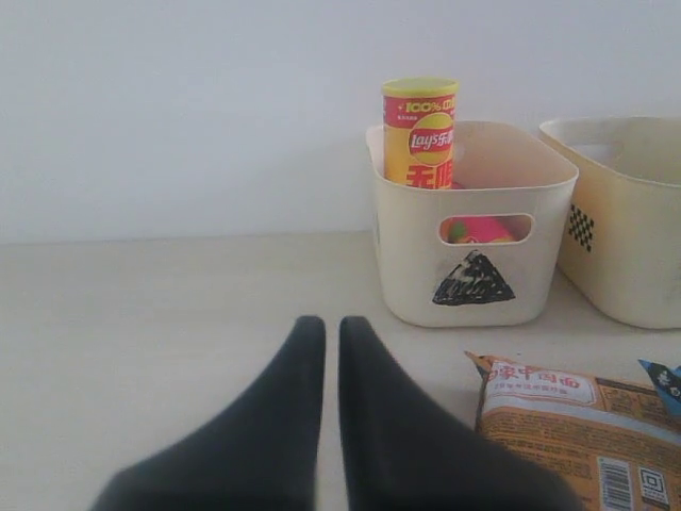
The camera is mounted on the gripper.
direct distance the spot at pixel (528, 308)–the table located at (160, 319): 36 cm
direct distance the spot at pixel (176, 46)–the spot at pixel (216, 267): 26 cm
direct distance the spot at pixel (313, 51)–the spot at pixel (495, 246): 32 cm
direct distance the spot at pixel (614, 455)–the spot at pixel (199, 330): 36 cm
